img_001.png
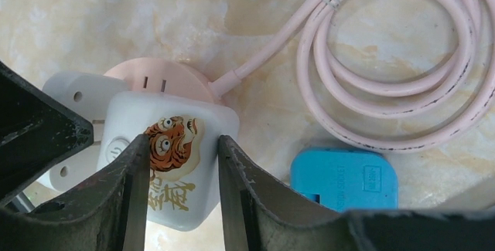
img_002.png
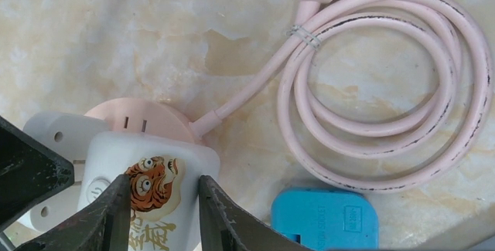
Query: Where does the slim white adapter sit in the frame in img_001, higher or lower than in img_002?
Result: higher
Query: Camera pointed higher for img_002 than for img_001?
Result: yes
